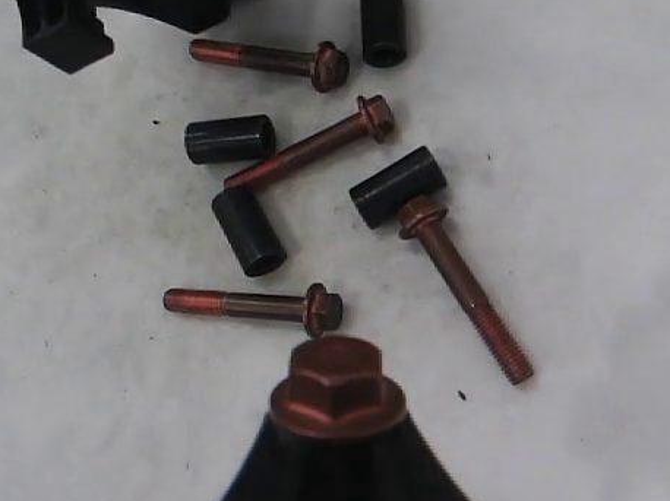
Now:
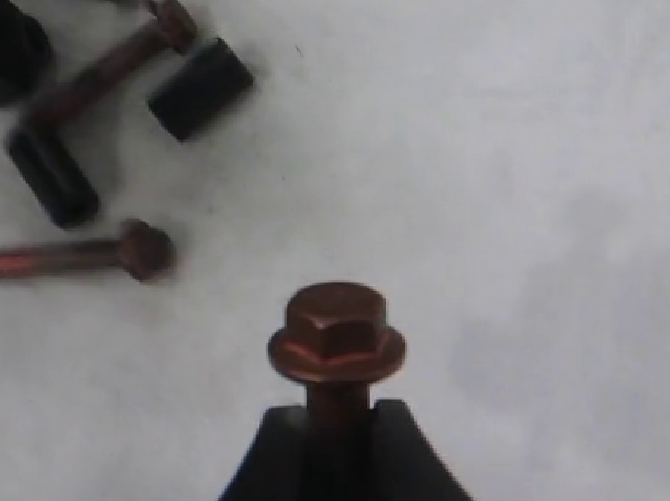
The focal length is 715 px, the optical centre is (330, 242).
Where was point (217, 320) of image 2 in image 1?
hidden
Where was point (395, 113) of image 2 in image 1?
[574, 229]
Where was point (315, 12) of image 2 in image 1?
[509, 126]
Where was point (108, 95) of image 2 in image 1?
[307, 169]
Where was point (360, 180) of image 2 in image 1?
[531, 284]
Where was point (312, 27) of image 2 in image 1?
[505, 138]
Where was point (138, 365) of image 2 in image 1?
hidden
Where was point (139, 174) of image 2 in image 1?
[324, 243]
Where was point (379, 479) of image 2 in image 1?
on the gripper
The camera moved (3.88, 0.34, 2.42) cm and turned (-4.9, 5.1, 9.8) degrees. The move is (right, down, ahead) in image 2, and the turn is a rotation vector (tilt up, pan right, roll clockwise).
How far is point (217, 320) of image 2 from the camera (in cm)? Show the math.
In image 1: hidden, so can't triangulate
Depth by eye: about 24.4 cm
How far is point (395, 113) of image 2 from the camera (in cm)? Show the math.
In image 1: (574, 229)
Lens distortion: small
Without the rotation = (574, 229) rotated by (4.9, -5.1, -9.8) degrees = (496, 134)
Disparity in x = 496 - 395 = 101 px
Pixels from centre = 496 - 330 = 166 px
Depth = (focal length * move right - pixels from centre * move ahead) / disparity = (715 * 3.88 - 166 * 2.42) / 101 = (2774.2 - 401.72) / 101 = 2372.48 / 101 = 23.5 cm
